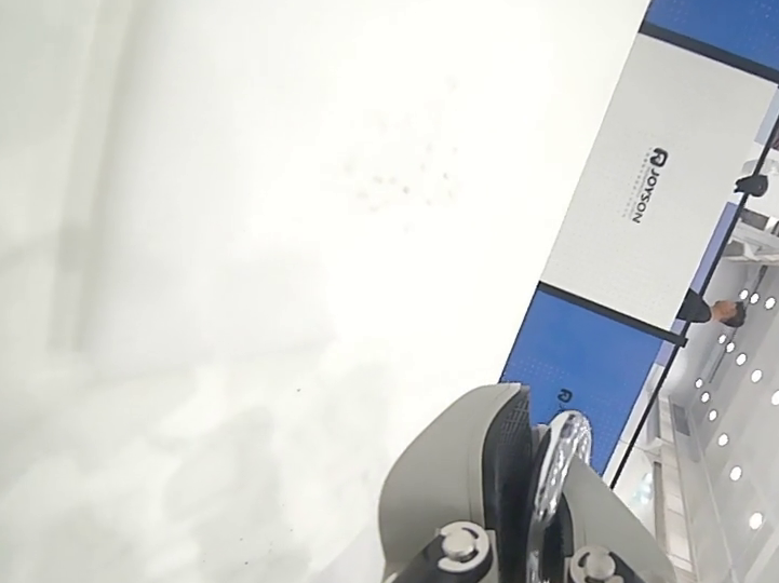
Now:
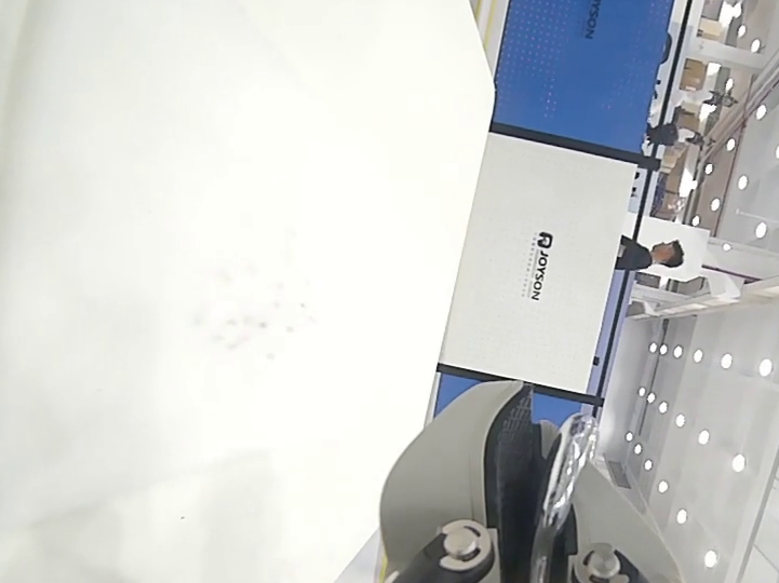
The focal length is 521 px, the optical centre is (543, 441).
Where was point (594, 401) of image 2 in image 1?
[677, 340]
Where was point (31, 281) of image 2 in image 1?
[182, 71]
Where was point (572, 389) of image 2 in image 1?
[657, 324]
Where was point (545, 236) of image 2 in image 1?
[659, 153]
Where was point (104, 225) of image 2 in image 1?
[269, 18]
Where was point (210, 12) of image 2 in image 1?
out of view
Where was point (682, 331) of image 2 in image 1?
out of view
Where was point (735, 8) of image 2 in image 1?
out of view
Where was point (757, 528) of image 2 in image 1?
out of view
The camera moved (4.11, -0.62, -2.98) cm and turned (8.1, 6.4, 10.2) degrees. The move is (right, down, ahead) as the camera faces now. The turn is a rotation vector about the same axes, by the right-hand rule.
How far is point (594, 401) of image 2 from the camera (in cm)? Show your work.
In image 1: (677, 340)
Lens distortion: small
With the camera's turn undone = (677, 340) rotated by (-8.1, -6.4, -10.2) degrees = (602, 400)
Parallax in x = 602 - 594 = 8 px, too small to triangulate
Estimated depth ≈ 318.1 cm
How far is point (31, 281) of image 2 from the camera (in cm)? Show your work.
In image 1: (182, 71)
Lens distortion: too large to triangulate
Estimated depth ≈ 14.6 cm
